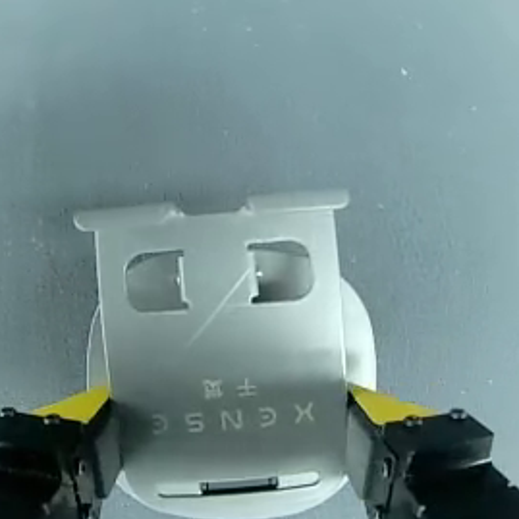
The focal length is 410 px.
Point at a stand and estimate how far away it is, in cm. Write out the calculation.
Location: (218, 319)
Opposite edges: (107, 370), (348, 350)
Size in pixels = √((348 - 107)² + (370 - 350)²) = 242 px
True size ≈ 6.4 cm
Distance = focal length × true size / size in pixels = 410 × 6.4 / 242 = 10.8 cm
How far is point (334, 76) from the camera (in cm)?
15.5
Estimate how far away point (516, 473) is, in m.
0.14
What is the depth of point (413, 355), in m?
0.15
